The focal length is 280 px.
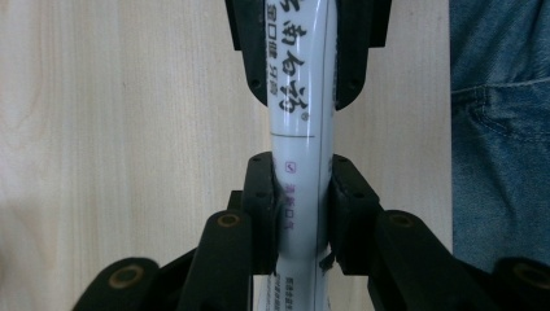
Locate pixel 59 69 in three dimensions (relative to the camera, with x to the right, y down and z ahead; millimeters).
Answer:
(-128, -51, 166)

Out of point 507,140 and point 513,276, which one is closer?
point 513,276

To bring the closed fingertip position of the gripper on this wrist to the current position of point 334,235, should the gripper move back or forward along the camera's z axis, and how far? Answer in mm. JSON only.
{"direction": "back", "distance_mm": 38}

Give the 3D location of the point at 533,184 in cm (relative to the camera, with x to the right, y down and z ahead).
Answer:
(16.4, 1.9, 17.6)

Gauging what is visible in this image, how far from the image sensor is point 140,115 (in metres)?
0.16

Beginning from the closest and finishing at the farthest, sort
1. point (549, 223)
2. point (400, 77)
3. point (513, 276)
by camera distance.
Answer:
point (513, 276) < point (400, 77) < point (549, 223)

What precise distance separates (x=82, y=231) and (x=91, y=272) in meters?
0.03

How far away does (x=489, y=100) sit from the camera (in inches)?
6.94

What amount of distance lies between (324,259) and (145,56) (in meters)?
0.15

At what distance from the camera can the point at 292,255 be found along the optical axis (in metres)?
0.07

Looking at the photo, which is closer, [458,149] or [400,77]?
[400,77]

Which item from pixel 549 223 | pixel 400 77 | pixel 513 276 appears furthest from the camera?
pixel 549 223

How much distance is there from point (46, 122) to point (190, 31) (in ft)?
0.34

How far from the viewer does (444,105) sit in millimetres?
156

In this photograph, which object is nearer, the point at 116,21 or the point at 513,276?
the point at 513,276

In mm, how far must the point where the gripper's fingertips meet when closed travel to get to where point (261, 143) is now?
53

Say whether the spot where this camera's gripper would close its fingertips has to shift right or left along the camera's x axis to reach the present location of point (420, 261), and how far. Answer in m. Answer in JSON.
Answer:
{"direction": "right", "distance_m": 0.017}

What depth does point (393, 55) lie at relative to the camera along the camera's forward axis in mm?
157

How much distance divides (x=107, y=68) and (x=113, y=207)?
0.08m

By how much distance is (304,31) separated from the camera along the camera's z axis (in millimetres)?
60

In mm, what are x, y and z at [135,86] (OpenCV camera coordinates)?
(-81, -41, 164)

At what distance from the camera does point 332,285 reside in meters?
0.16

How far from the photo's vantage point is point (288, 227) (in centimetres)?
7.3

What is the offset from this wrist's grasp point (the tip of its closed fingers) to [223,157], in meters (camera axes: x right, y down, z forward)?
(-0.039, -0.005, 0.049)

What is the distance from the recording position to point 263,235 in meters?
0.07

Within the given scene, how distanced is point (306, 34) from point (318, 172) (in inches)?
1.27

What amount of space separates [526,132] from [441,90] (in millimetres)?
65
